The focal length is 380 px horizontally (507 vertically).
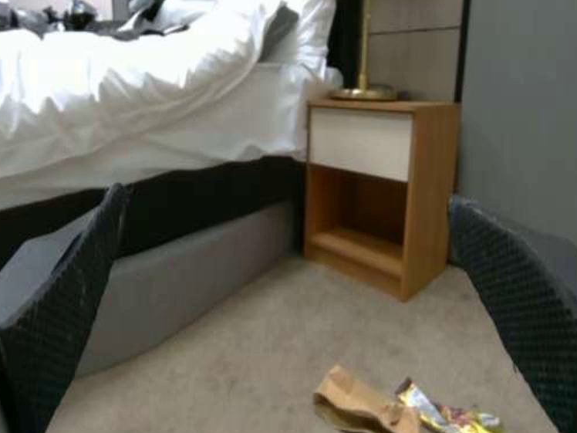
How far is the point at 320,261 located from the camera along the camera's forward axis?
130.9cm

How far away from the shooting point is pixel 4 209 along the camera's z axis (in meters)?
0.61

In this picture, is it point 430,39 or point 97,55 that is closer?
point 97,55

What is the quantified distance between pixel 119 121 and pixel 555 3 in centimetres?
117.3

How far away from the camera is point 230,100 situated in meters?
0.96

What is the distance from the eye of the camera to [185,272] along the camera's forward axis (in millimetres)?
908

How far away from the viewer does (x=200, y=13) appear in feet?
3.43

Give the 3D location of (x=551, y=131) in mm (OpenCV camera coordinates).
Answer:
(759, -185, 1143)

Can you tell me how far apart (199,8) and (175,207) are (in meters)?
0.45

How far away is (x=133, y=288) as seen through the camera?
31.27 inches

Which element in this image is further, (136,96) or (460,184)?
(460,184)

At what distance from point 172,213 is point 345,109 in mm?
570

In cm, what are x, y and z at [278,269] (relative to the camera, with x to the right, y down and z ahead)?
(-3.8, 13.1, 124.1)

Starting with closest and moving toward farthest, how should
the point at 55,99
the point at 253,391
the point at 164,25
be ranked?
the point at 55,99
the point at 253,391
the point at 164,25

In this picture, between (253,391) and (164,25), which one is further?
(164,25)

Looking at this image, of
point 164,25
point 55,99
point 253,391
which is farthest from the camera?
point 164,25

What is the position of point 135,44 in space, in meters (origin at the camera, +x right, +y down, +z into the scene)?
(-0.317, -0.267, 0.753)

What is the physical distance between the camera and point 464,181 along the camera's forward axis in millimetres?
1303

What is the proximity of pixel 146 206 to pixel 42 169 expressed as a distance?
0.791ft

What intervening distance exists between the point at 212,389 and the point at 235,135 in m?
0.49

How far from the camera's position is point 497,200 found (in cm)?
125.3

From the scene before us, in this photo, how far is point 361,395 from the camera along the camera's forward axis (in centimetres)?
68.6

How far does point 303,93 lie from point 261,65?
0.614ft
